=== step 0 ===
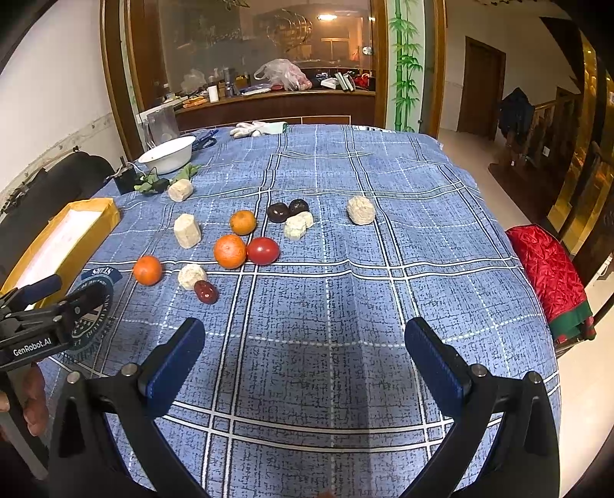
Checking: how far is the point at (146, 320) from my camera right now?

19.4 cm.

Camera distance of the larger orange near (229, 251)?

22.8 cm.

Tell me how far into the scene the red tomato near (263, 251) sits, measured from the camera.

23.1 cm.

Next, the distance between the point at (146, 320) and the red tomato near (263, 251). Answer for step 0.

14.3 cm.

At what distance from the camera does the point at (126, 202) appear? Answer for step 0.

37.9 cm.

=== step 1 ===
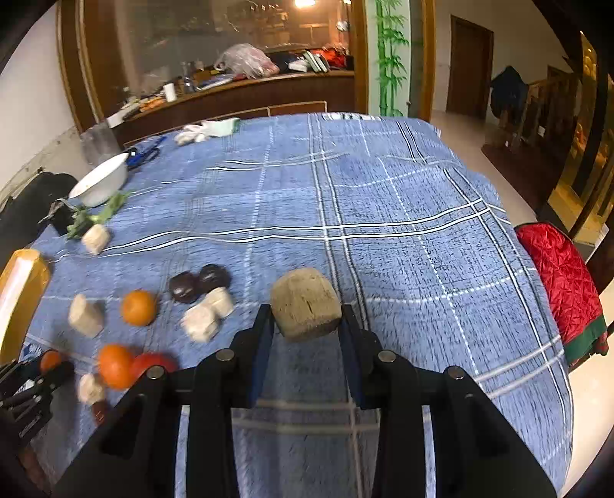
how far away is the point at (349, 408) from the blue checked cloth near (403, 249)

13.6 cm.

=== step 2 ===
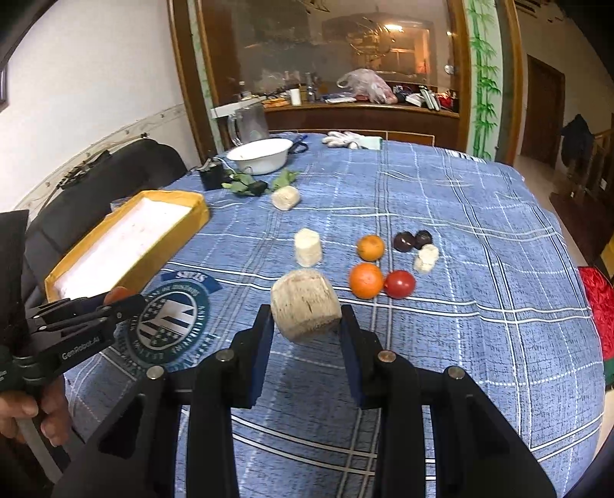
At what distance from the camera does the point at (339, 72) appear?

86.9 cm.

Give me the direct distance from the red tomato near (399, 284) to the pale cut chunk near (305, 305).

14.0 cm.

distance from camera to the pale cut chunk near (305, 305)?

10.5 cm.

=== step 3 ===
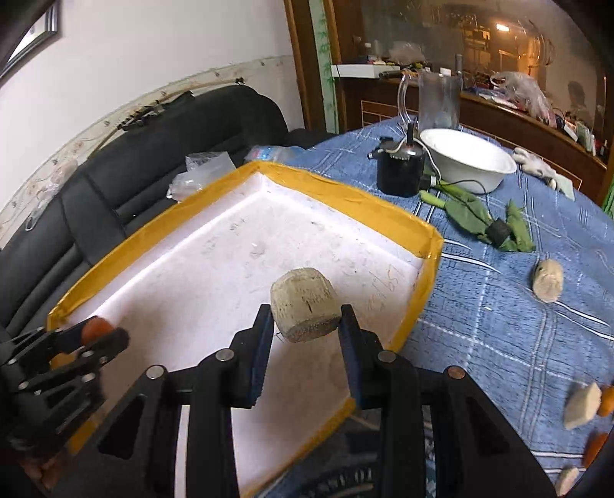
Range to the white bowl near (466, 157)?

27.8 cm.

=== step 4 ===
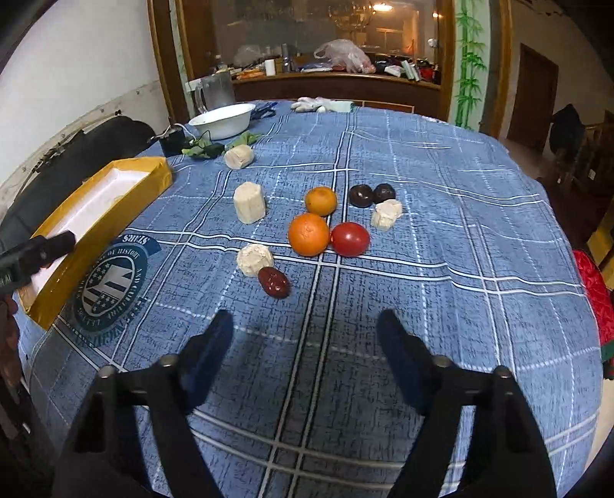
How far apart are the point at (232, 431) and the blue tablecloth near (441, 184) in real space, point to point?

35.0 cm.

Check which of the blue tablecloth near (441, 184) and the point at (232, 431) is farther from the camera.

The blue tablecloth near (441, 184).

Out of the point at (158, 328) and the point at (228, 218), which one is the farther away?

The point at (228, 218).

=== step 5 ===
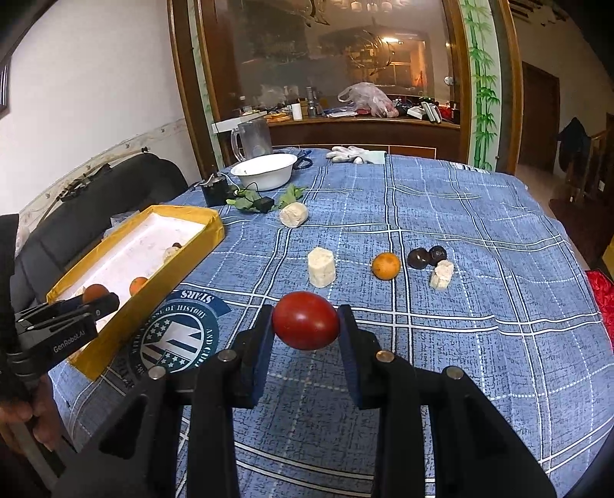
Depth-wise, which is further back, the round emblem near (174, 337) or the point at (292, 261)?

The point at (292, 261).

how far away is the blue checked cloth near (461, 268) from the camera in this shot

24.5 cm.

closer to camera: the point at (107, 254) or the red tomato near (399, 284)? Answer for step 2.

The red tomato near (399, 284).

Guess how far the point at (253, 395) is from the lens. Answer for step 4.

12.5 cm.

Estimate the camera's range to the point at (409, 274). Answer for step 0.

22.2 cm.

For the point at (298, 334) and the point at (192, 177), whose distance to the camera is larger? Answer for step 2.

The point at (192, 177).

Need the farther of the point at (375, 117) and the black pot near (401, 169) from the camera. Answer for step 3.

The point at (375, 117).

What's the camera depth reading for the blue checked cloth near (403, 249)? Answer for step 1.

19.3 cm.

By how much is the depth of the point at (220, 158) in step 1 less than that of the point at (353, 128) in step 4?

6.5 cm.

